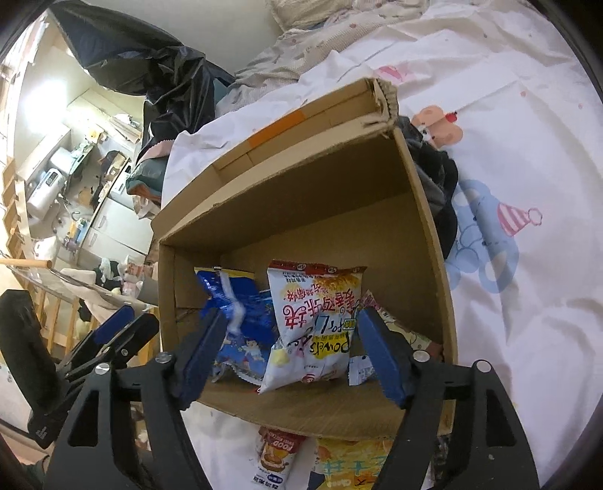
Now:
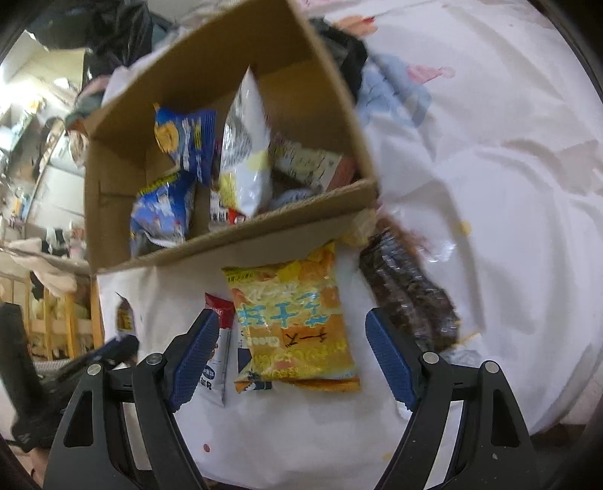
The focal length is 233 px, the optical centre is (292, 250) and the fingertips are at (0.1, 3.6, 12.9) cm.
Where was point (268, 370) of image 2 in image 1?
out of view
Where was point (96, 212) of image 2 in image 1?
[173, 327]
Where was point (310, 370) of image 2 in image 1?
out of view
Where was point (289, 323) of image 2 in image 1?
[361, 473]
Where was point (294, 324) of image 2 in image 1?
[365, 473]
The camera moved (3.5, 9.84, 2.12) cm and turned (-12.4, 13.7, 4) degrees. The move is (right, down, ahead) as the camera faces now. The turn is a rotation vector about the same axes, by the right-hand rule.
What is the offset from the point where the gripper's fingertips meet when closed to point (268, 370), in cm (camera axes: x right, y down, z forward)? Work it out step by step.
Match in image 1: out of view, so can't triangulate
Depth ≈ 12.8 cm
Right of the camera ≈ -1.5 cm
Down from the camera ≈ 7.3 cm
Offset = (right, down, depth) - fingertips = (-1.5, 7.3, 12.8) - (0.1, 3.6, 12.9) = (-1.6, 3.7, -0.1) cm
If I closed now, would that point be between the fingertips? no
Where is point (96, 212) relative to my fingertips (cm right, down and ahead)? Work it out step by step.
Match in image 1: (173, 327)
Lens distortion: too large to triangulate
Depth ≈ 19.8 cm
Right of the camera ≈ -22.9 cm
Down from the camera ≈ -4.6 cm
Offset = (right, down, depth) - fingertips = (-22.9, -4.6, 19.8) - (0.1, 3.6, 12.9) = (-23.0, -8.2, 6.9) cm
If I closed now, would that point be between the fingertips? no
